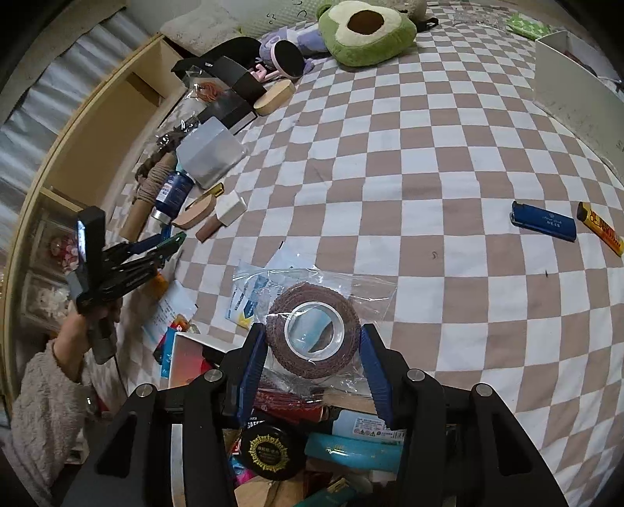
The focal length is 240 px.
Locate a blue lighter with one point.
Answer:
(544, 226)

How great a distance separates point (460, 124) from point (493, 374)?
0.880 feet

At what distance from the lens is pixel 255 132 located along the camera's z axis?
36.9 centimetres

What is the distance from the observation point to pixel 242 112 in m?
0.369

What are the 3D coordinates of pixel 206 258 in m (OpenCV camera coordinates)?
(-0.145, -0.013, 0.303)

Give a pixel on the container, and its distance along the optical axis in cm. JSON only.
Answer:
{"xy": [312, 448], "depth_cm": 12.7}

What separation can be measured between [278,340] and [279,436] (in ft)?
0.262

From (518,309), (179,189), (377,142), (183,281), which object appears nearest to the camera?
(518,309)

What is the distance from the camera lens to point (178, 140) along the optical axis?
40.3 cm

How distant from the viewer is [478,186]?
18.4 centimetres

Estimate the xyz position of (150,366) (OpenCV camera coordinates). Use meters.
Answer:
(-0.241, 0.144, 0.271)

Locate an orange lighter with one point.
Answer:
(601, 228)

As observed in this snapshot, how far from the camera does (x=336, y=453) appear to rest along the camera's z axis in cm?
12.1

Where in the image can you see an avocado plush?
[362, 27]

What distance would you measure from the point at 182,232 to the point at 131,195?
1.155ft

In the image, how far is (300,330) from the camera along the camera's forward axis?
0.117 m

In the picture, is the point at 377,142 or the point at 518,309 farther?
the point at 377,142

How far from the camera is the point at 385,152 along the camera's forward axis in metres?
0.241

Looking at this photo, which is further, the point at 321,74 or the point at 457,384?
the point at 321,74

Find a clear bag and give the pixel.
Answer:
(312, 330)

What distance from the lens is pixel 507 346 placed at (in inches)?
5.33

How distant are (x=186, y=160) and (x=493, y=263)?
1.362 ft
